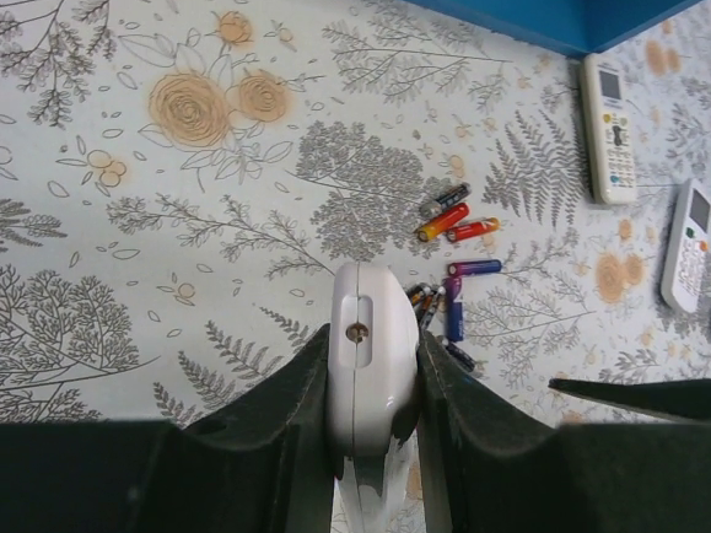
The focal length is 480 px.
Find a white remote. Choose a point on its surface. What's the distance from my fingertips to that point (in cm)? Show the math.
Where the fingertips would meet: pixel (378, 339), depth ≈ 14.9 cm
White remote: pixel (607, 122), depth ≈ 41.2 cm
Forward = object depth - fingertip depth = 41.2 - 14.9 = 26.3 cm
Right of the fingertips ≈ 19.4 cm
Down from the fingertips ≈ -15.5 cm
Total distance = √(forward² + right² + down²) = √(26.3² + 19.4² + (-15.5)²) = 36.2 cm
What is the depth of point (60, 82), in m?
0.216
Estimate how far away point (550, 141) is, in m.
0.403
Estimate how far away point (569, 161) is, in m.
0.414
